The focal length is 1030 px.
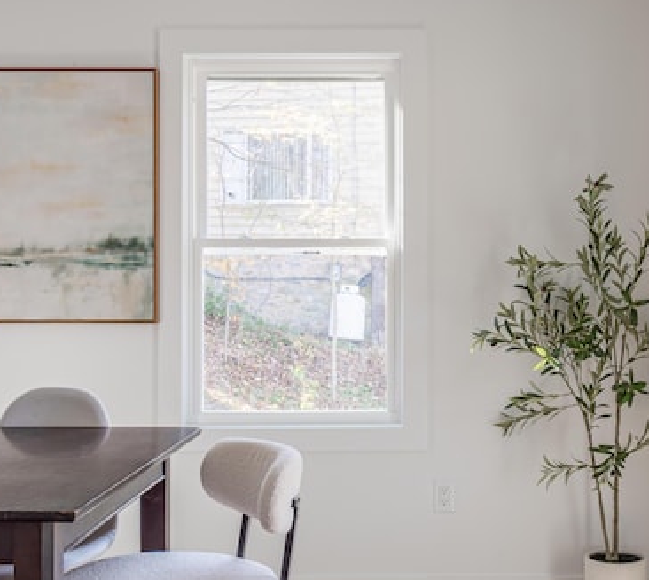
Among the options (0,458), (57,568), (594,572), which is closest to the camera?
(57,568)

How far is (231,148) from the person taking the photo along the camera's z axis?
13.4 ft

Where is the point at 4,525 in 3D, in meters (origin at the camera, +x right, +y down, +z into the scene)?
(-0.56, 0.41, 1.76)

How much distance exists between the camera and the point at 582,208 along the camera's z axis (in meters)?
3.79

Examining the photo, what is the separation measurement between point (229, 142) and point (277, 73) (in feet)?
1.07

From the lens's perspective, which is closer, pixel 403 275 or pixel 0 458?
pixel 0 458

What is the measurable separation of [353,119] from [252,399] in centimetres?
118

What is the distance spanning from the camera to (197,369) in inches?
157

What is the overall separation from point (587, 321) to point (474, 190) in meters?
0.67

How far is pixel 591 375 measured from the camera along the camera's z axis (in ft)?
13.0

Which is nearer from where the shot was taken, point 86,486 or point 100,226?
point 86,486

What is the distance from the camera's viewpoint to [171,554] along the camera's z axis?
98.5 inches

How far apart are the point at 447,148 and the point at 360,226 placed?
1.46ft

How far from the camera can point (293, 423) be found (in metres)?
4.00

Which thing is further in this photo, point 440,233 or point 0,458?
point 440,233

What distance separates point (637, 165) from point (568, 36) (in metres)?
0.56

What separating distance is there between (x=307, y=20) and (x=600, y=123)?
118cm

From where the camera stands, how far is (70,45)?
395 centimetres

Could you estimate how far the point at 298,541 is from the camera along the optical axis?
394 centimetres

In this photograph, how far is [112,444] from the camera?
263cm

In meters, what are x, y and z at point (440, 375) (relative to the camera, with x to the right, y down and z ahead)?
(0.44, 0.33, 3.97)

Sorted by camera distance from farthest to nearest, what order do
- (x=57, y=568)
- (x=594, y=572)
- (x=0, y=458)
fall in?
(x=594, y=572) → (x=0, y=458) → (x=57, y=568)

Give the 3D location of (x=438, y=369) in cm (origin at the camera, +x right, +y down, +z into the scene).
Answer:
(44, 31, 397)
